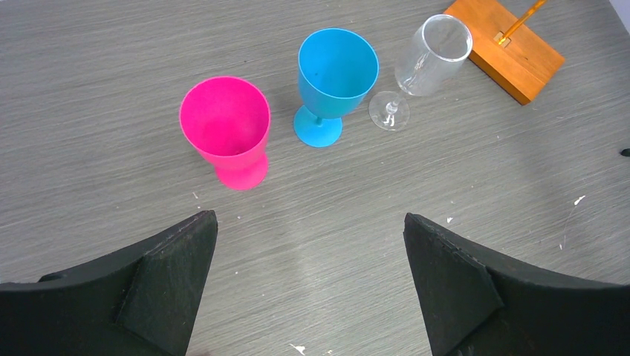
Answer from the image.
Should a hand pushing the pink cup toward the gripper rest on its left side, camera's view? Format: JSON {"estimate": "yes"}
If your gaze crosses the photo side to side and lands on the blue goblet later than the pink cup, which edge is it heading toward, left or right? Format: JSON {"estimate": "right"}
